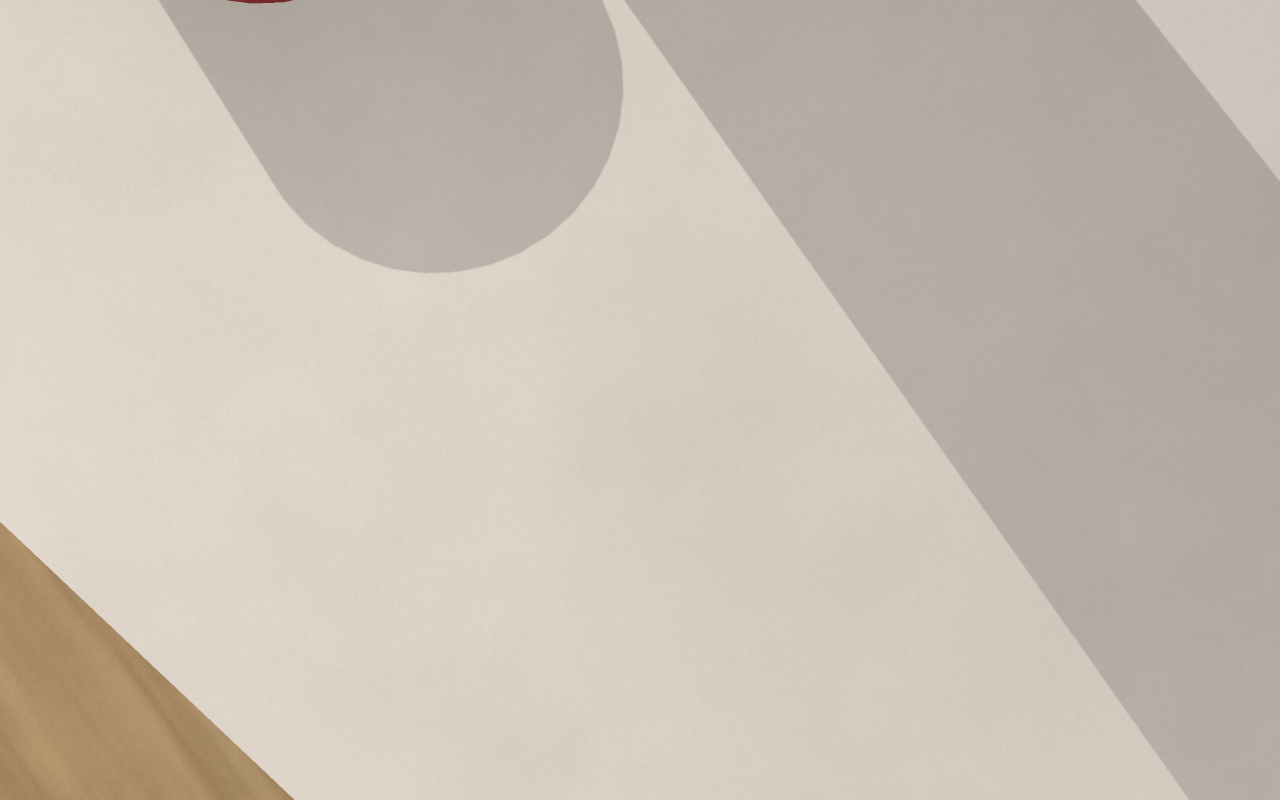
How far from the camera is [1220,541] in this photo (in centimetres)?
65.1

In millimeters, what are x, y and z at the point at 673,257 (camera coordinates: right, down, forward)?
(5, -23, 656)

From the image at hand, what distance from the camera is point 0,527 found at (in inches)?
35.77

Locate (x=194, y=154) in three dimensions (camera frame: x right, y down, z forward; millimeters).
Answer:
(-73, -40, 658)

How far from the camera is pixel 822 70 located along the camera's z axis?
65.9cm

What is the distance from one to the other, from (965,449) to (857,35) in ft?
0.232

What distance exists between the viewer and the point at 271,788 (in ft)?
2.961

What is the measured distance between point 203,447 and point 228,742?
10.29 inches

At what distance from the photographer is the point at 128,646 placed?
0.906m

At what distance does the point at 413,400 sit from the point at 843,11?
9.6cm

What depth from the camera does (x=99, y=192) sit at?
0.657 m

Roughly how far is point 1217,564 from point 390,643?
135 millimetres

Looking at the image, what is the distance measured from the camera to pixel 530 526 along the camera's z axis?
651 mm

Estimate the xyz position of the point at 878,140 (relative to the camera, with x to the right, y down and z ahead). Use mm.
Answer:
(39, -43, 658)

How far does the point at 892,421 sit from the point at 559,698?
0.071 meters

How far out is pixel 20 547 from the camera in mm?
908

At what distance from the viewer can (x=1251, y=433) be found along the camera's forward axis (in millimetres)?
653

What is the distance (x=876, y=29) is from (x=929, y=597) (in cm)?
9.4
